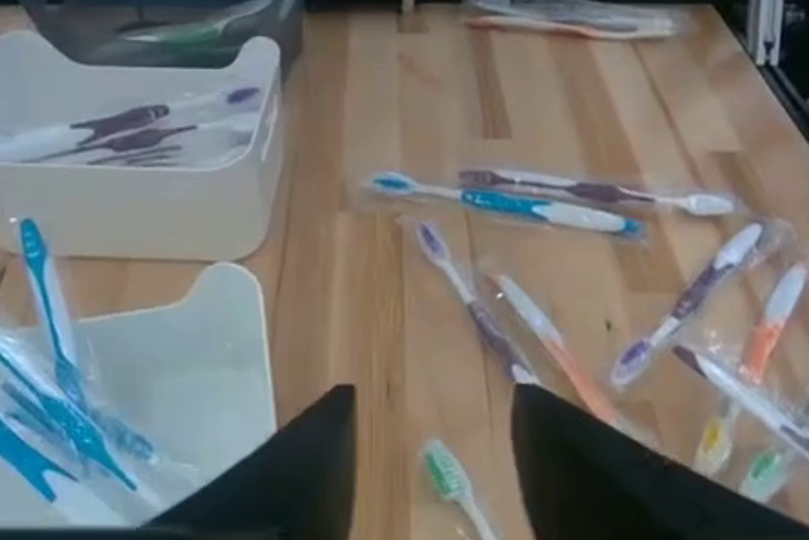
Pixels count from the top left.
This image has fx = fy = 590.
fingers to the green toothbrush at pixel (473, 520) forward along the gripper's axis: 12.9 centimetres.
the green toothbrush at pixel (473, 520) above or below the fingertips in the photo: Below.
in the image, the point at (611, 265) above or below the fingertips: Above.
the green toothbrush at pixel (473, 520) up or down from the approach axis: Down.
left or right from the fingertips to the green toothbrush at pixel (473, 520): Right.
